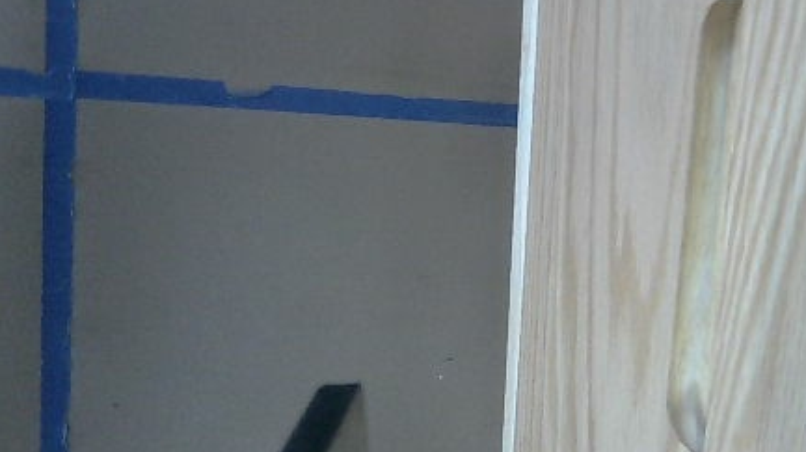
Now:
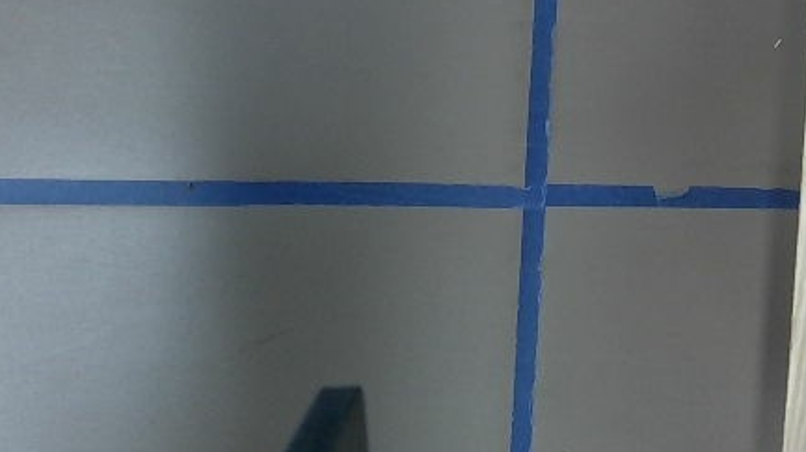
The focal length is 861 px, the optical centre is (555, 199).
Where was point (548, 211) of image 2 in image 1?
[80, 103]
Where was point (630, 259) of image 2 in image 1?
[195, 168]
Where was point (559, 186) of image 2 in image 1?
[94, 74]
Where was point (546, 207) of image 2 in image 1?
[77, 98]
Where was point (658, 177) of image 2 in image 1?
[228, 72]
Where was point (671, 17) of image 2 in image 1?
out of view
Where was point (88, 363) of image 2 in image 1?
out of view
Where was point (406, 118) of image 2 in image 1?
out of view
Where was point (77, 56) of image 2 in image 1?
out of view
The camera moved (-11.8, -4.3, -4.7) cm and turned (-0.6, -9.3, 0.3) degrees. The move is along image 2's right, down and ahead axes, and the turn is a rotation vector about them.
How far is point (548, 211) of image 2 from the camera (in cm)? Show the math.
In image 1: (80, 103)
Lens distortion: small
Without the rotation = (80, 103) rotated by (0.6, 9.3, -0.3) degrees = (248, 103)
Parallax in x = 248 - 548 = -300 px
Pixels from centre = 248 - 555 = -307 px
Depth = (focal length × move right - pixels from centre × move ahead) / parallax = (861 × (-11.8) - (-307) × (-4.7)) / (-300) = (-10159.8 - 1442.9) / (-300) = -11602.7 / (-300) = 38.7 cm
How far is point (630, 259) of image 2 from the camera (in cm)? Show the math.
In image 1: (195, 168)
Lens distortion: small
Without the rotation = (195, 168) rotated by (0.6, 9.3, -0.3) degrees = (350, 162)
Parallax in x = 350 - 630 = -280 px
Pixels from centre = 350 - 555 = -205 px
Depth = (focal length × move right - pixels from centre × move ahead) / parallax = (861 × (-11.8) - (-205) × (-4.7)) / (-280) = (-10159.8 - 963.5) / (-280) = -11123.3 / (-280) = 39.7 cm
